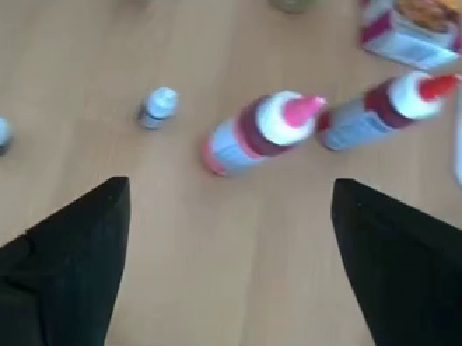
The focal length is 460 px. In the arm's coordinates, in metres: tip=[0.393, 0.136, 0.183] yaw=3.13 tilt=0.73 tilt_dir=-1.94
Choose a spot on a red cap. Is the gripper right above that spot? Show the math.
Red cap: at (437, 87)
Spot straight below the gripper: (117, 243)
Gap right in the image ≈ 0.170 m
Gap up in the image ≈ 0.088 m
Image right, in the arm's axes = (cos(yaw), sin(yaw)) = (cos(3.13), sin(3.13)) = (-1.000, 0.012)
Image up, in the arm's axes = (-sin(yaw), cos(yaw)) = (-0.012, -1.000)
Move = gap right * image right + gap up * image up = 0.170 * (-1.000, 0.012) + 0.088 * (-0.012, -1.000) = (-0.171, -0.086) m
Goal = tip + move = (0.393, 0.136) + (-0.171, -0.086) = (0.222, 0.050) m
Length of the move = sqrt((-0.171)^2 + (-0.086)^2) = 0.191 m
Lined up (within 0.02 m)? 0.191 >= 0.02, so no
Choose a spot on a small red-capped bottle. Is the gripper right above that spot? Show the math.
Small red-capped bottle: at (402, 101)
Spot straight below the gripper: (117, 243)
Gap right in the image ≈ 0.160 m
Gap up in the image ≈ 0.084 m
Image right, in the arm's axes = (cos(yaw), sin(yaw)) = (cos(3.13), sin(3.13)) = (-1.000, 0.012)
Image up, in the arm's axes = (-sin(yaw), cos(yaw)) = (-0.012, -1.000)
Move = gap right * image right + gap up * image up = 0.160 * (-1.000, 0.012) + 0.084 * (-0.012, -1.000) = (-0.161, -0.082) m
Goal = tip + move = (0.393, 0.136) + (-0.161, -0.082) = (0.232, 0.054) m
Length of the move = sqrt((-0.161)^2 + (-0.082)^2) = 0.181 m
Lined up (within 0.02 m)? 0.181 >= 0.02, so no
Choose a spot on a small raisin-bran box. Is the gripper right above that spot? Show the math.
Small raisin-bran box: at (412, 31)
Spot straight below the gripper: (117, 243)
Gap right in the image ≈ 0.224 m
Gap up in the image ≈ 0.170 m
Image right, in the arm's axes = (cos(yaw), sin(yaw)) = (cos(3.13), sin(3.13)) = (-1.000, 0.012)
Image up, in the arm's axes = (-sin(yaw), cos(yaw)) = (-0.012, -1.000)
Move = gap right * image right + gap up * image up = 0.224 * (-1.000, 0.012) + 0.170 * (-0.012, -1.000) = (-0.226, -0.167) m
Goal = tip + move = (0.393, 0.136) + (-0.226, -0.167) = (0.167, -0.031) m
Length of the move = sqrt((-0.226)^2 + (-0.167)^2) = 0.281 m
Lined up (within 0.02 m)? 0.281 >= 0.02, so no
